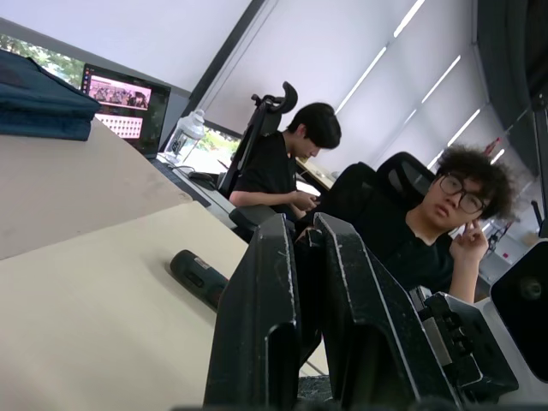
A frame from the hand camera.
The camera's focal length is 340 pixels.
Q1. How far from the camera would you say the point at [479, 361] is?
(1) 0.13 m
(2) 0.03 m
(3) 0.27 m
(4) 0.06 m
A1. 1

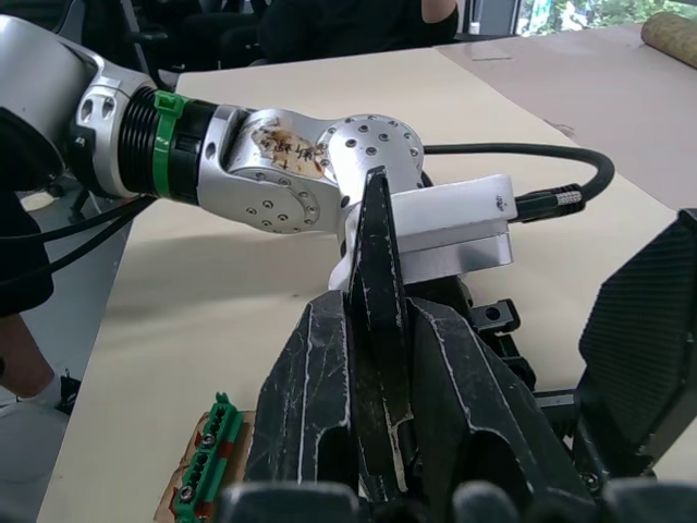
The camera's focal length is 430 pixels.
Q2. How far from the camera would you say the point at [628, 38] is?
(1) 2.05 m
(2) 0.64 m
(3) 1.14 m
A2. 2

